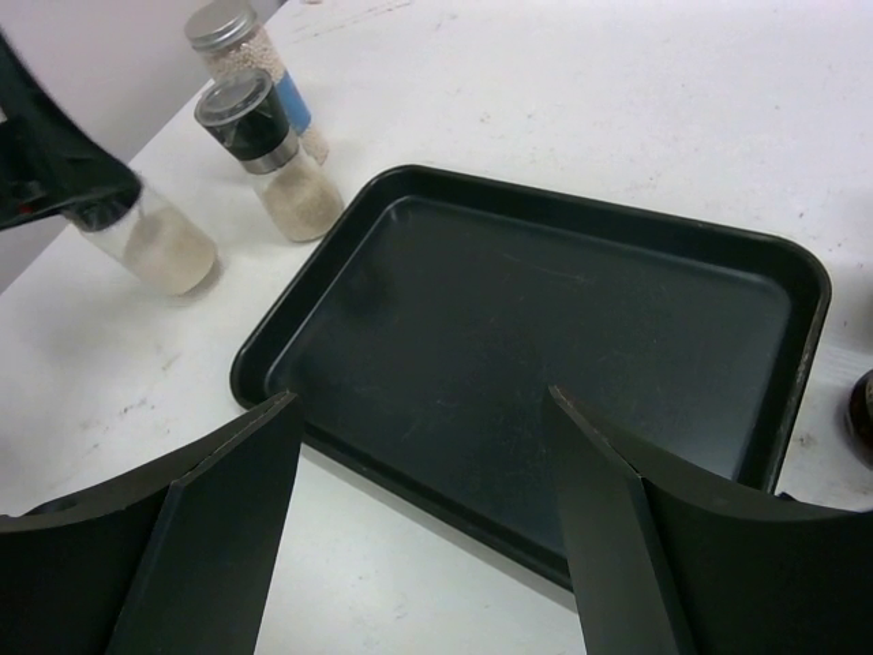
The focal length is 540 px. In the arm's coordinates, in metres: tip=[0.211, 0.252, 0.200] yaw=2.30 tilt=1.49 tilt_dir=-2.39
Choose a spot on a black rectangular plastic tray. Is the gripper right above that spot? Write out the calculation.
Black rectangular plastic tray: pixel (459, 294)
Where the gripper would land: (520, 544)
Error right in the image ≈ -0.030 m
Error up in the image ≈ 0.182 m
Image right, in the arm's axes = (cos(yaw), sin(yaw)) = (cos(2.30), sin(2.30)) = (-0.666, 0.746)
Image up, in the arm's axes = (-sin(yaw), cos(yaw)) = (-0.746, -0.666)
Move = error right * image right + error up * image up = -0.030 * (-0.666, 0.746) + 0.182 * (-0.746, -0.666) = (-0.116, -0.144) m
Goal = tip + move = (0.211, 0.252) + (-0.116, -0.144) = (0.095, 0.108) m
Distance to move = sqrt((-0.116)^2 + (-0.144)^2) = 0.185 m
Lined up (within 0.02 m)? 0.185 >= 0.02, so no
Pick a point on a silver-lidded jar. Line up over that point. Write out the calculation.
Silver-lidded jar: pixel (225, 30)
Where the gripper would land: (520, 544)
Error right in the image ≈ -0.169 m
Error up in the image ≈ 0.357 m
Image right, in the arm's axes = (cos(yaw), sin(yaw)) = (cos(2.30), sin(2.30)) = (-0.666, 0.746)
Image up, in the arm's axes = (-sin(yaw), cos(yaw)) = (-0.746, -0.666)
Move = error right * image right + error up * image up = -0.169 * (-0.666, 0.746) + 0.357 * (-0.746, -0.666) = (-0.154, -0.364) m
Goal = tip + move = (0.211, 0.252) + (-0.154, -0.364) = (0.057, -0.112) m
Distance to move = sqrt((-0.154)^2 + (-0.364)^2) = 0.395 m
Lined up before the move (within 0.02 m)? 0.395 >= 0.02, so no
